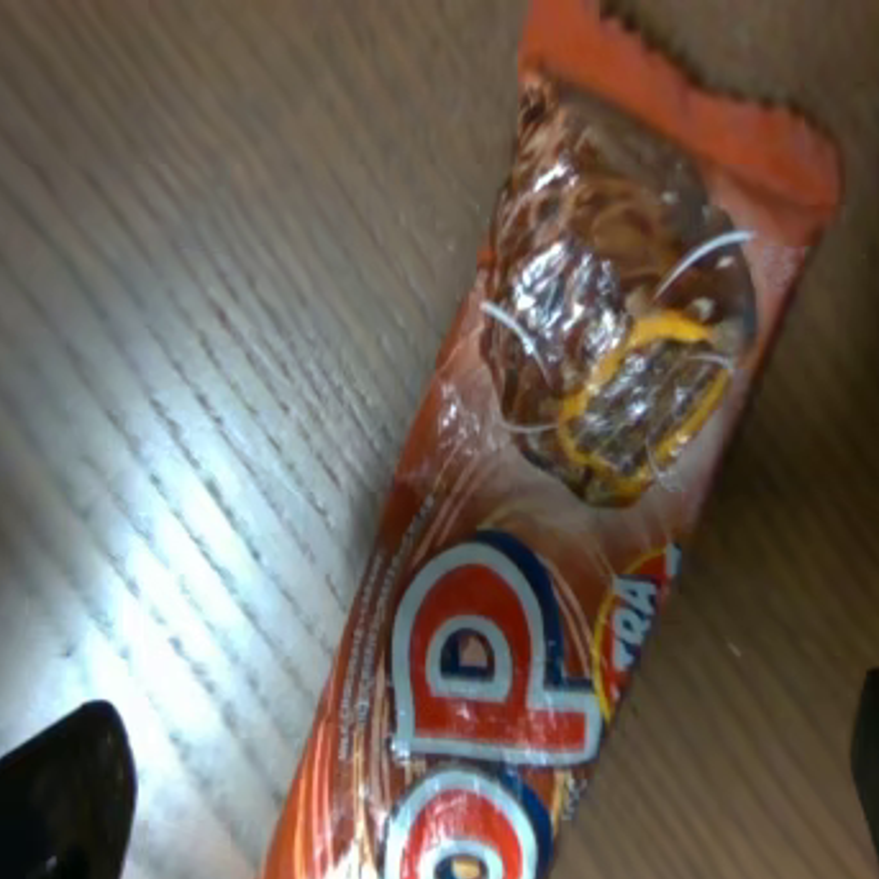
[request] what's the in-plane offset to the snack bag at column 672, row 183 from the tool tip's line
[reply] Right 0.027 m; up 0.059 m.
[request] How far forward until the jaws are level with the snack bag at column 672, row 183?
[reply] About 0.044 m.
